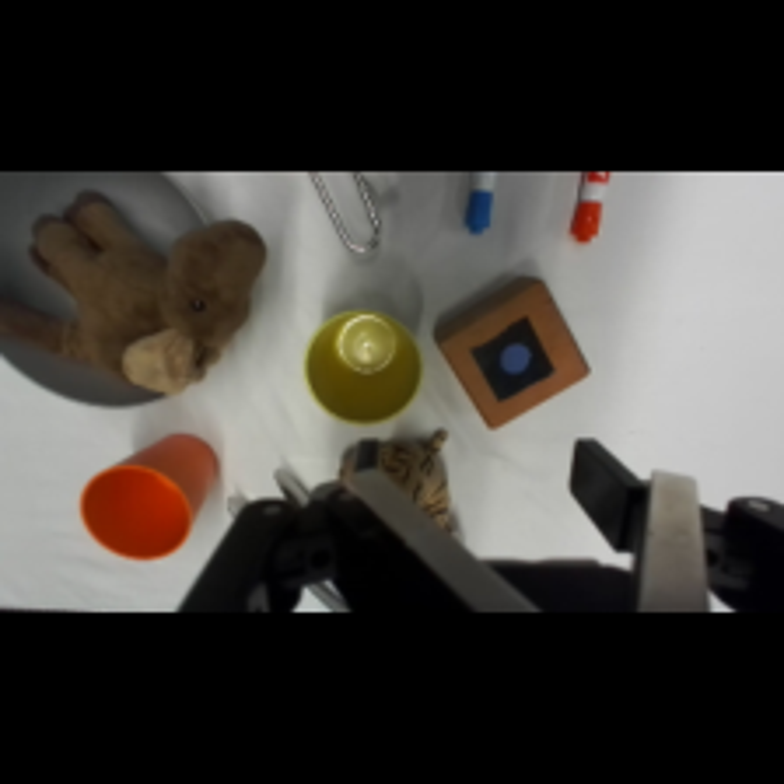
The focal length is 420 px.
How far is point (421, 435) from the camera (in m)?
0.386
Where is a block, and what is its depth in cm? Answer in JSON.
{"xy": [512, 351], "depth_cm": 32.6}
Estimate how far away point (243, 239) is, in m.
0.219
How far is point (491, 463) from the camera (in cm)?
39.5
